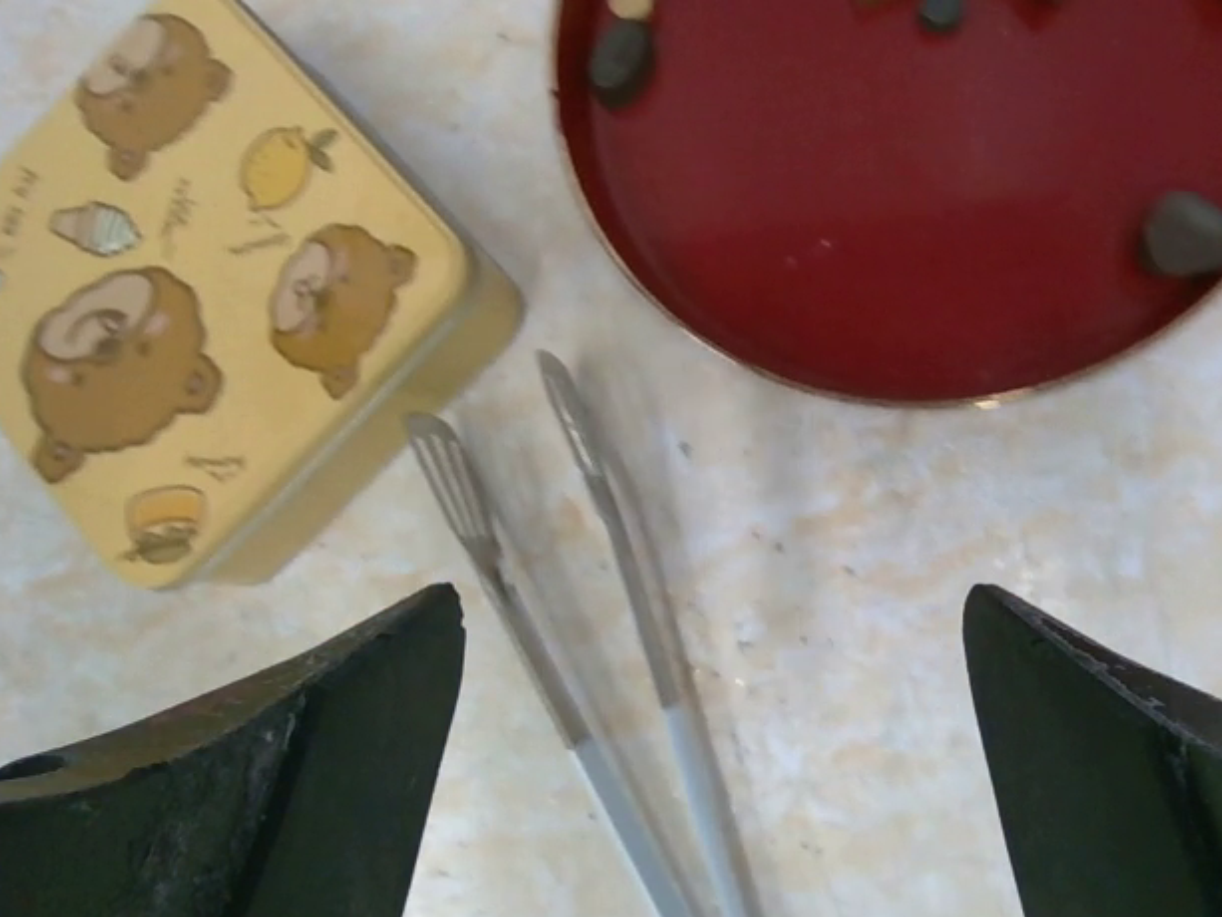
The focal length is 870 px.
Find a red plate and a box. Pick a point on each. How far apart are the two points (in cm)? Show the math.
Red plate: pixel (874, 188), depth ≈ 35.3 cm
Box: pixel (198, 294), depth ≈ 32.4 cm
Difference in the image plane ≈ 26.5 cm
Depth difference = 35.3 − 32.4 = 2.9 cm
Straight-line distance = √(difference in the image plane² + depth difference²) = √(26.5² + 2.9²) = 26.7 cm
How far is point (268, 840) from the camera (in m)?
0.085
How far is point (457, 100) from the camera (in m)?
0.385
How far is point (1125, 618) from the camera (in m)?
0.328
